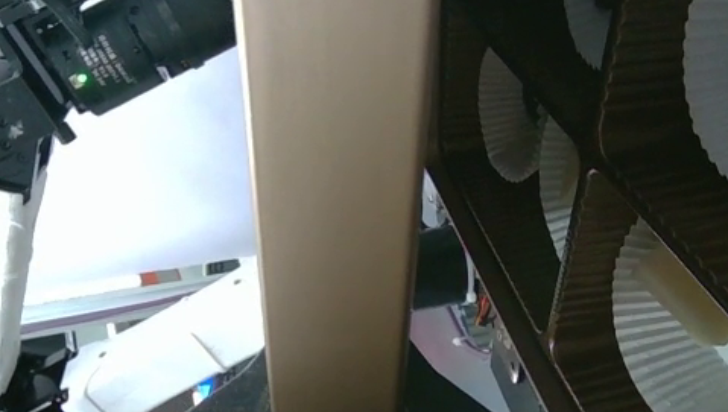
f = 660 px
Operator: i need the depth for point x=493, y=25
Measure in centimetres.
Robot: Roughly 29.6cm
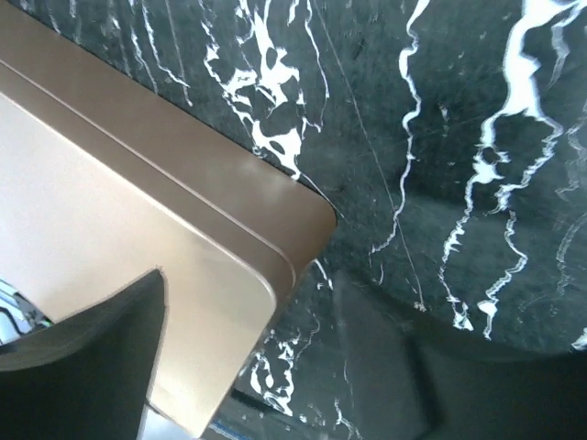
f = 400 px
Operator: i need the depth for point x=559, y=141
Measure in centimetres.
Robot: Roughly 14.8cm
